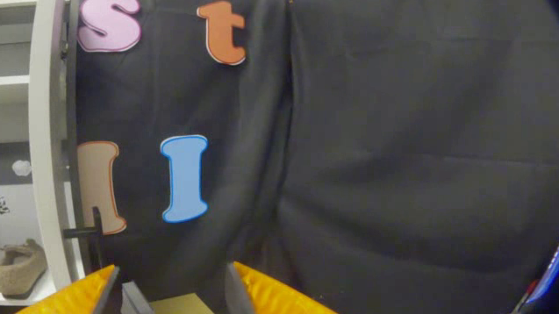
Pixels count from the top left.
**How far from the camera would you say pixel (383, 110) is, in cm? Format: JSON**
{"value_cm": 78.5}

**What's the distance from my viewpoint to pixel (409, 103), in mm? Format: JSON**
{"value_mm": 731}

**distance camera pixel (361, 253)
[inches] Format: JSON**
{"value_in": 30.0}

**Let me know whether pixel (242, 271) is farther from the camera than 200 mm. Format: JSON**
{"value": false}

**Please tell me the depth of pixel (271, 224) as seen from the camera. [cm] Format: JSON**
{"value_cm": 101.5}

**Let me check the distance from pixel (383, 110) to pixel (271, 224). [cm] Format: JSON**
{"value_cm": 58.6}

